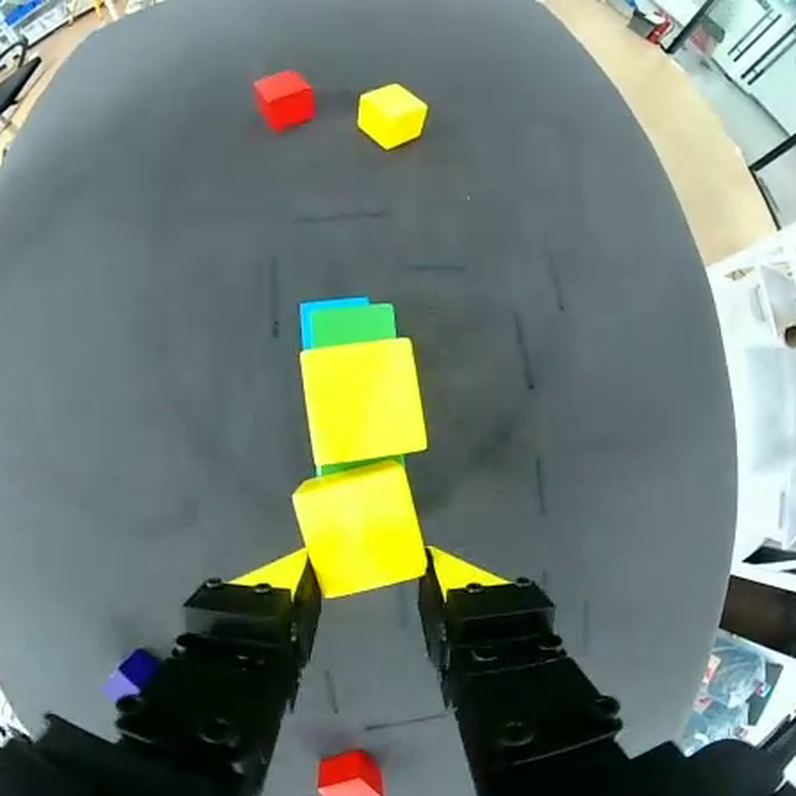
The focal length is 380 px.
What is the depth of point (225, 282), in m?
0.183
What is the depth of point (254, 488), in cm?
17.8
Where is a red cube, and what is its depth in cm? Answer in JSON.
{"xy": [286, 99], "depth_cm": 16.8}
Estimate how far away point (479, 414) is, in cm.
19.2
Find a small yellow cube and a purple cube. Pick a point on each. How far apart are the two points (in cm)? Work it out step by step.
Small yellow cube: at (361, 388), depth ≈ 9.7 cm
Purple cube: at (131, 677), depth ≈ 13.6 cm
Gap across the image ≈ 20.3 cm
Depth gap = 13.6 − 9.7 = 3.9 cm
Total distance = √(gap across the image² + depth gap²) = √(20.3² + 3.9²) = 20.7 cm
